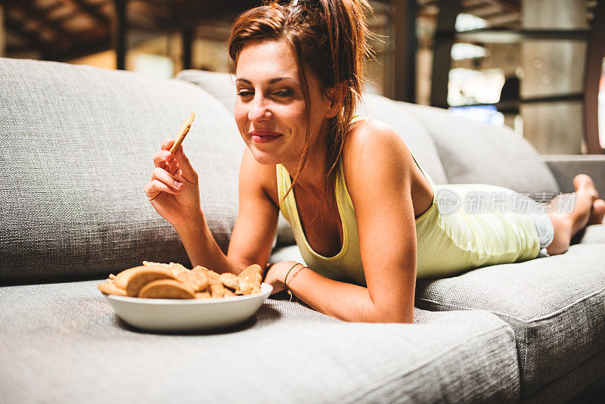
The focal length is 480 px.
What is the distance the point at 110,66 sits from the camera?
7.61 metres

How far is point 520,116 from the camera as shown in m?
3.16

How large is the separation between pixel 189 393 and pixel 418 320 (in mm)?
507

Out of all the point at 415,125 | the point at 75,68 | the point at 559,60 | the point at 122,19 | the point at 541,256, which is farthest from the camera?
the point at 122,19

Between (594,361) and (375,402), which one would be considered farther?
(594,361)

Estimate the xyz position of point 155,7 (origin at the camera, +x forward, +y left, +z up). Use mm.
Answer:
(6980, 2131, 2821)

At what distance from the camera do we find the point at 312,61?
0.80 m

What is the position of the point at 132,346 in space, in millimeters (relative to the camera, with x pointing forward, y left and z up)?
(580, 204, -174)

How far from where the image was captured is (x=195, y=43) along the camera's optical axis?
7.25 metres

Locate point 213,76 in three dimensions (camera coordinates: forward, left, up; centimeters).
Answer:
(164, 30, 43)

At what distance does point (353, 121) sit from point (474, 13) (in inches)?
170

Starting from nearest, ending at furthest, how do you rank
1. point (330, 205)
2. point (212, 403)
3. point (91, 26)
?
point (212, 403) < point (330, 205) < point (91, 26)

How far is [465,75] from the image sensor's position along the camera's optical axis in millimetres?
8195

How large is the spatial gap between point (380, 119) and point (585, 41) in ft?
6.32

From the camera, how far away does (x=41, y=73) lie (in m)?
1.10

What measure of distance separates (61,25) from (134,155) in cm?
928

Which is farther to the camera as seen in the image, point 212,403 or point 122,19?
point 122,19

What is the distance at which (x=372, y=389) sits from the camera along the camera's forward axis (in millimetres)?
525

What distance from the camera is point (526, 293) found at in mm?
934

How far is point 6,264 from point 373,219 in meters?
0.70

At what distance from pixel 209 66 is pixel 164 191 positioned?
7077 millimetres

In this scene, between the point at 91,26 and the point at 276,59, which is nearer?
the point at 276,59

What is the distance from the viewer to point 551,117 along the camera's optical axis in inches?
120
